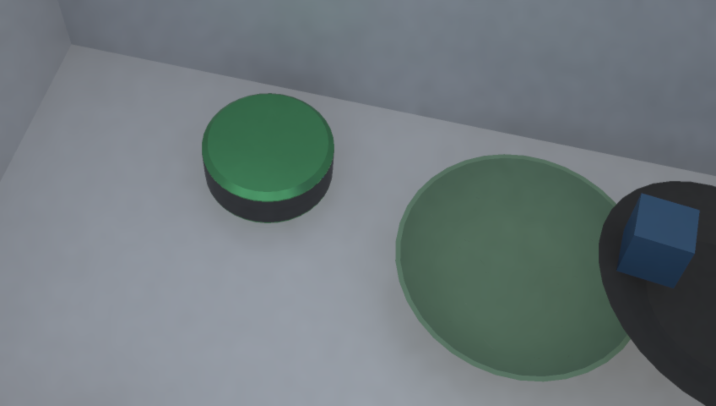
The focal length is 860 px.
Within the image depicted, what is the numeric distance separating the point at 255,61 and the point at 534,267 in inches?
9.34

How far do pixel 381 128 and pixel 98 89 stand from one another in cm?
20.1

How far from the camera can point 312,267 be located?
0.546 meters

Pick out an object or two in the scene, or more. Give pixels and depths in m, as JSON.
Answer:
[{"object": "can", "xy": [268, 157], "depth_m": 0.545}, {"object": "bowl", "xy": [511, 267], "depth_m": 0.551}, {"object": "block", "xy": [659, 240], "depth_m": 0.464}]

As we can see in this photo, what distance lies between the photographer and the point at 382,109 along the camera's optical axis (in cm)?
61.6

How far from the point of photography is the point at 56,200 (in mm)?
559

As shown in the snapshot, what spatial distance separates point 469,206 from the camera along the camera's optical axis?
1.838ft

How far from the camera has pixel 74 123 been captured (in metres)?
0.592

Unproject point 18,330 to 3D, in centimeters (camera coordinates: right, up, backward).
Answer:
(-20.1, -7.5, -51.1)

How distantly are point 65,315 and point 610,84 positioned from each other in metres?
0.367

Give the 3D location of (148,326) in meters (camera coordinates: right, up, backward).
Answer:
(-0.126, -0.074, -0.517)

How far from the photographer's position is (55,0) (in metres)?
0.588

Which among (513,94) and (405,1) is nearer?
(405,1)

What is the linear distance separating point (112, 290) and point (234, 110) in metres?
0.138

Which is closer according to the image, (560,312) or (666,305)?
(666,305)

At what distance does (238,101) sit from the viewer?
0.568m

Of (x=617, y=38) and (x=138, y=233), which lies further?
(x=138, y=233)

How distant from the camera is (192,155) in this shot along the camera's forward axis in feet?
1.919
